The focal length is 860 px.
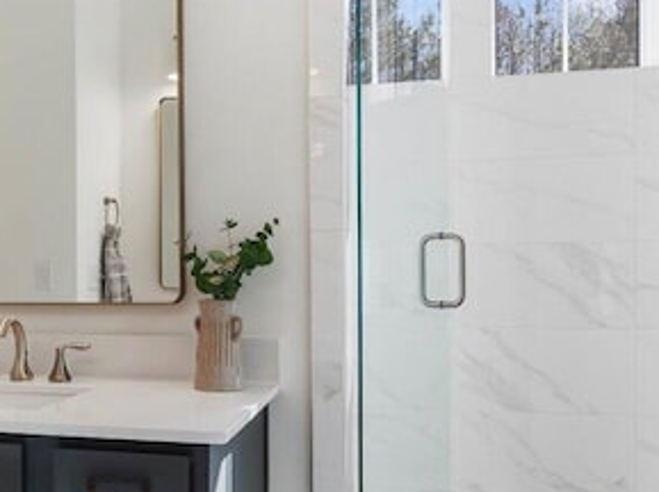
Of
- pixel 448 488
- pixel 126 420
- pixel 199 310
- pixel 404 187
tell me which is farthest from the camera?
pixel 448 488

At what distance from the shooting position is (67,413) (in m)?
1.53

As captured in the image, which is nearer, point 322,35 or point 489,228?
point 322,35

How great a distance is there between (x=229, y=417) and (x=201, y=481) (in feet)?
0.45

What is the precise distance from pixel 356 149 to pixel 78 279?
0.73 meters

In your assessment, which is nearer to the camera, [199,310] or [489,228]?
[199,310]

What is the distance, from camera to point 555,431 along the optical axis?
304 cm

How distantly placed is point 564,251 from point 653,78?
0.62m

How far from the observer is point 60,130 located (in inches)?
81.0

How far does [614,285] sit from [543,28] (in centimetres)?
91

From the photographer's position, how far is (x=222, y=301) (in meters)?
1.81

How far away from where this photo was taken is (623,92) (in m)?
3.02

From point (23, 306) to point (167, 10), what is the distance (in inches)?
31.7

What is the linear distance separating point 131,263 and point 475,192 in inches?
56.7

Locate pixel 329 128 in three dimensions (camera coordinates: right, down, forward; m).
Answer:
(-0.01, -0.26, 1.95)

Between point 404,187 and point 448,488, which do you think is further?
point 448,488

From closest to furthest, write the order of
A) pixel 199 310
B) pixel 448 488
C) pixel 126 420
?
pixel 126 420 < pixel 199 310 < pixel 448 488

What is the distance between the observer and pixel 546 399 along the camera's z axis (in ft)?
9.98

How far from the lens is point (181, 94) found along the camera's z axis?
2.02 m

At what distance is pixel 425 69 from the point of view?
247 cm

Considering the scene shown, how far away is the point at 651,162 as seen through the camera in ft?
9.86

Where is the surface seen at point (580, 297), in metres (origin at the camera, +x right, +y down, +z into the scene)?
(0.83, 0.18, 3.03)

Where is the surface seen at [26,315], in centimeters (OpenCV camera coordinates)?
(-76, 17, 207)
